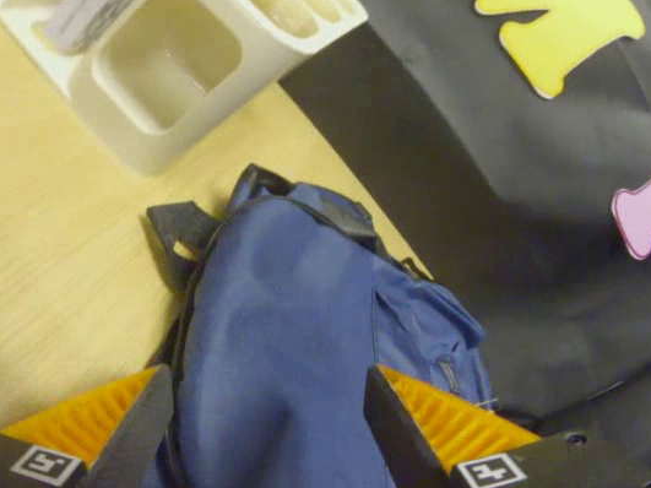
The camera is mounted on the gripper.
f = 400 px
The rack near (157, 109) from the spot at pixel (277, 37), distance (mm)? 91
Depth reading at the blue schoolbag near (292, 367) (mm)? 201
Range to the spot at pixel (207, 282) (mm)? 201
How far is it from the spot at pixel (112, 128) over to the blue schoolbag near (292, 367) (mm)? 194
